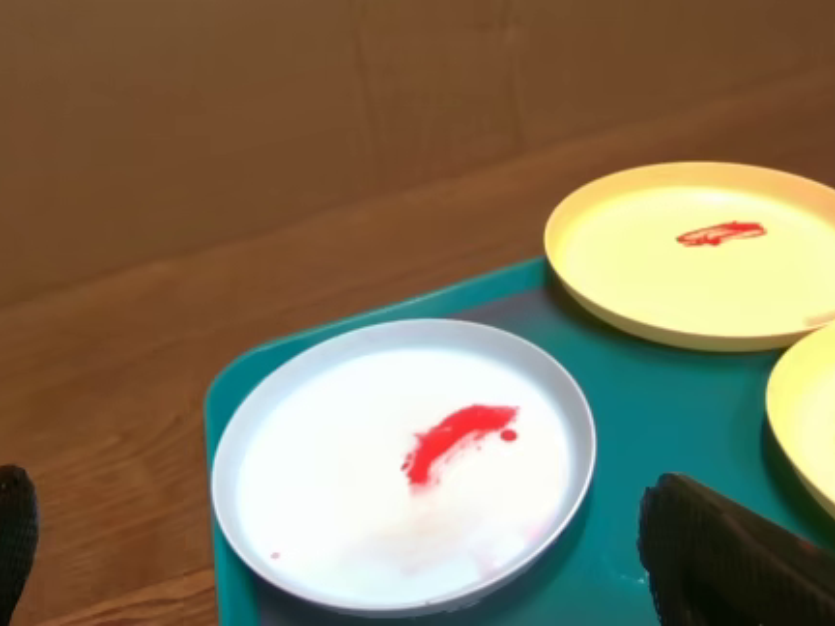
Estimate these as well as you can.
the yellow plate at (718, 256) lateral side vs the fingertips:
right
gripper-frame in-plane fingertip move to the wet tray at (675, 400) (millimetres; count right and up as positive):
[168, -120]
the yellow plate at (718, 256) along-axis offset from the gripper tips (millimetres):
288
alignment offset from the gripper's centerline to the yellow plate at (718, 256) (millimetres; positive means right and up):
[235, -86]
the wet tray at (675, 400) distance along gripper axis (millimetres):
185
